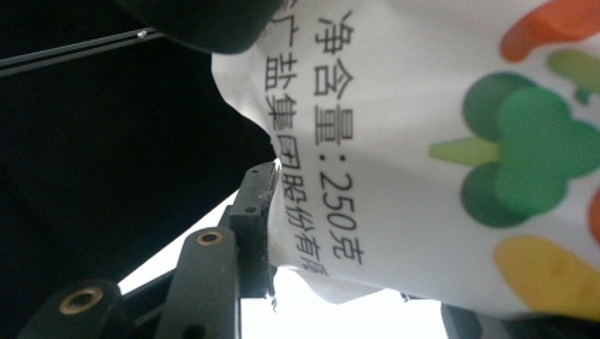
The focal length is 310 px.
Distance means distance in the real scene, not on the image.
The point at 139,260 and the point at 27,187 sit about 354 mm from each other.
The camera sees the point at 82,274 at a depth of 848 mm.
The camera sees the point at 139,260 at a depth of 947 mm.
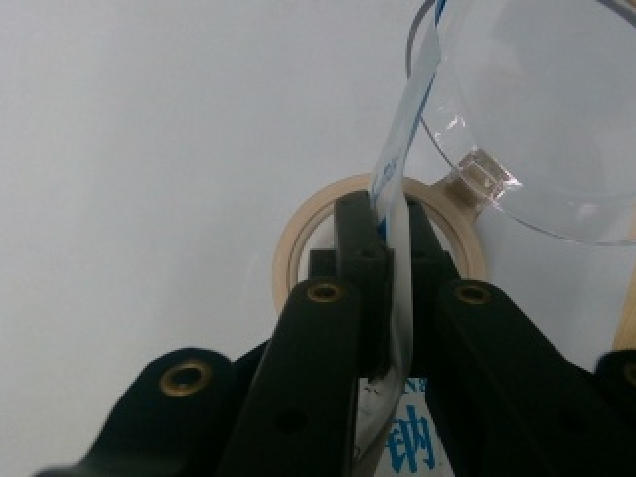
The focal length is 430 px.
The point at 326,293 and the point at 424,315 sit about 21 mm from each other.
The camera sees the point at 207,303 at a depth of 262 mm.
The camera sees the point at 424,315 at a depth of 86 mm.
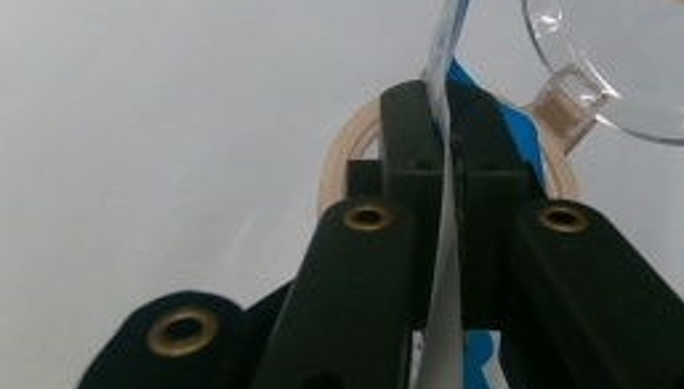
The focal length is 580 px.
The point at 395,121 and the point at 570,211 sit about 38 mm from each other.
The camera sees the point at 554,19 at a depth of 167 mm.
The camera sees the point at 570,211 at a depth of 77 mm.
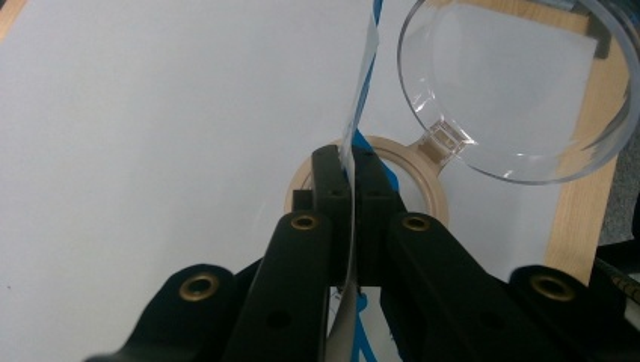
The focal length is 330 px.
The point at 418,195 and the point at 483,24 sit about 206 mm from each other.
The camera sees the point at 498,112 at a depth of 265 mm.
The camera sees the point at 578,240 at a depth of 246 mm.
